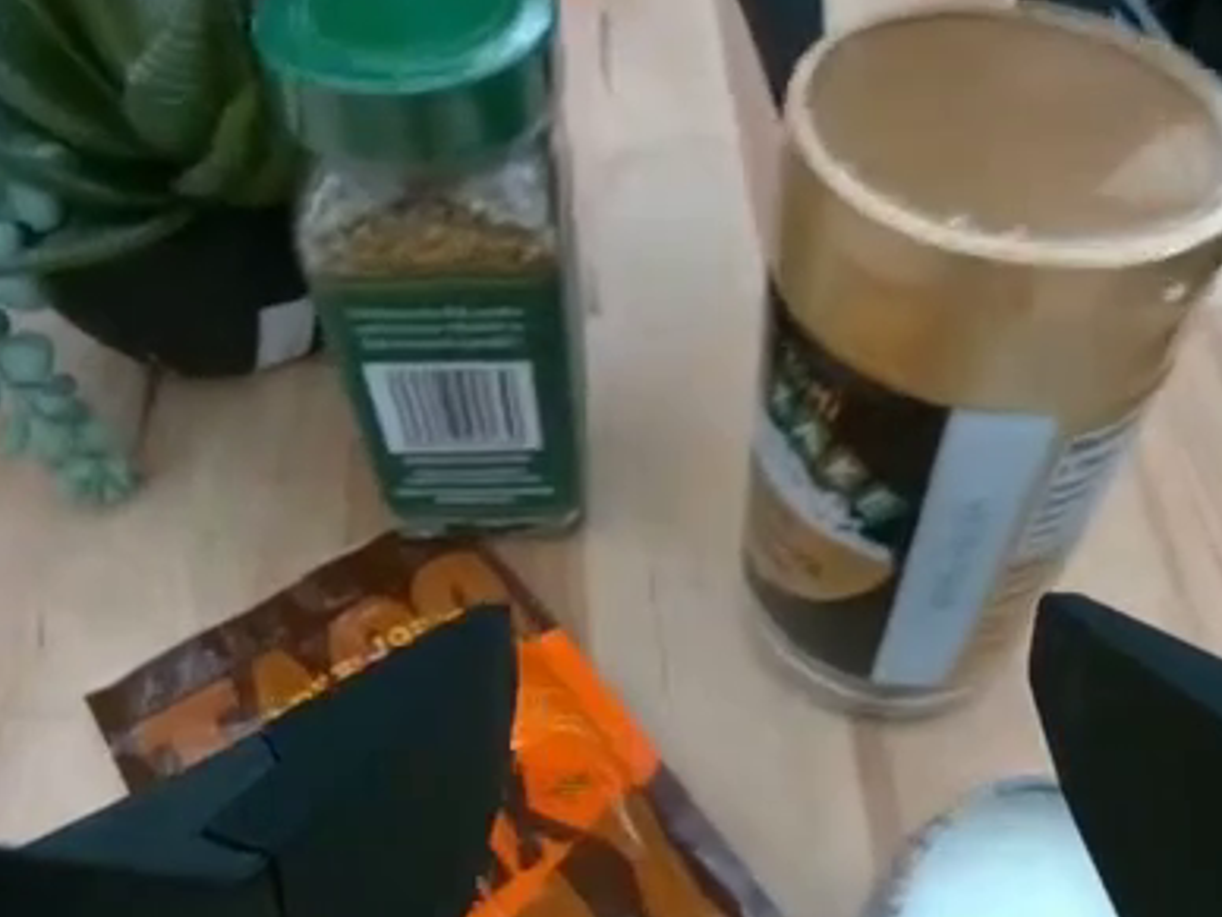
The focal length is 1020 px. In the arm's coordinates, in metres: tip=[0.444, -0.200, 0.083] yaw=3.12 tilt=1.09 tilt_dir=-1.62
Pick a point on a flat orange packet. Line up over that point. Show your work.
Flat orange packet: pixel (593, 877)
Where the gripper would land: (744, 879)
Error right in the image ~ -0.023 m
Error up in the image ~ -0.001 m
Image right, in the arm's axes = (cos(yaw), sin(yaw)) = (cos(3.12), sin(3.12)) = (-1.000, 0.022)
Image up, in the arm's axes = (-sin(yaw), cos(yaw)) = (-0.022, -1.000)
Move = error right * image right + error up * image up = -0.023 * (-1.000, 0.022) + (-0.001) * (-0.022, -1.000) = (0.023, 0.000) m
New position = tip + move = (0.444, -0.200) + (0.023, 0.000) = (0.467, -0.200) m
Length of the move = sqrt(0.023**2 + 0.000**2) = 0.023 m
Already lined up (within 0.02 m)? 0.023 >= 0.02, so no
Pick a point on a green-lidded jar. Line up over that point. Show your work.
Green-lidded jar: pixel (426, 222)
Where the gripper would land: (744, 879)
Error right in the image ~ -0.050 m
Error up in the image ~ 0.070 m
Image right, in the arm's axes = (cos(yaw), sin(yaw)) = (cos(3.12), sin(3.12)) = (-1.000, 0.022)
Image up, in the arm's axes = (-sin(yaw), cos(yaw)) = (-0.022, -1.000)
Move = error right * image right + error up * image up = -0.050 * (-1.000, 0.022) + 0.070 * (-0.022, -1.000) = (0.048, -0.071) m
New position = tip + move = (0.444, -0.200) + (0.048, -0.071) = (0.492, -0.271) m
Length of the move = sqrt(0.048**2 + (-0.071)**2) = 0.086 m
Already lined up (within 0.02 m)? 0.086 >= 0.02, so no
